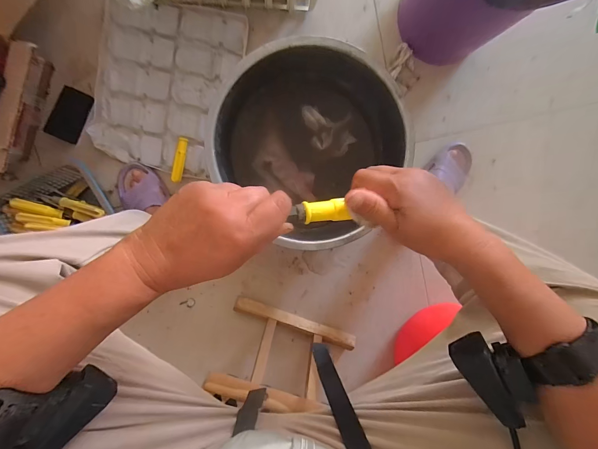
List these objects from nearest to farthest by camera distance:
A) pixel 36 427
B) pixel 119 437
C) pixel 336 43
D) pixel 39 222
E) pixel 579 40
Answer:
pixel 36 427 < pixel 119 437 < pixel 336 43 < pixel 39 222 < pixel 579 40

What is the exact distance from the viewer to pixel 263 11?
638 mm

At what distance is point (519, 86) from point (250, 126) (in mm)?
664

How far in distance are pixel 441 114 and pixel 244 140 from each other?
476 mm

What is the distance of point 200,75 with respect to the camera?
2.066ft

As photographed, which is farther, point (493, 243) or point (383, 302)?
point (383, 302)

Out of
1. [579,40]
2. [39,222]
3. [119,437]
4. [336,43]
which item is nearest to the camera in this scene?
[119,437]

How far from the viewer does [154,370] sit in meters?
0.330

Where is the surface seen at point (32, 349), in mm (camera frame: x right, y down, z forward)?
(-166, 78, 178)

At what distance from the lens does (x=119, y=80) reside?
621mm

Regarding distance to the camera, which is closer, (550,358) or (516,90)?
(550,358)

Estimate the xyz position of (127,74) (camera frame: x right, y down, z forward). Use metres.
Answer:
(-0.372, -0.324, 0.621)

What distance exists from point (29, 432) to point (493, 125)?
0.933 metres

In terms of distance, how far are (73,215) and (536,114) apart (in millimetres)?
1095

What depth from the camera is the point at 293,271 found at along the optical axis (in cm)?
69.7

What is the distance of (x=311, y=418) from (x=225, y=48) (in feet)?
2.301

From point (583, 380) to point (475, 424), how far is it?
0.108 meters

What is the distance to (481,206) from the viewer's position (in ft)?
2.397

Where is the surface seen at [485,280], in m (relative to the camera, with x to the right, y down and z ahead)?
(0.150, 0.045, 0.231)

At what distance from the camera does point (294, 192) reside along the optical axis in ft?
2.078

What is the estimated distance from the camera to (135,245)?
0.213 m

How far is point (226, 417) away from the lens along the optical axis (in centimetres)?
32.4

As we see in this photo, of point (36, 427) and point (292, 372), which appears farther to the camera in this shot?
point (292, 372)
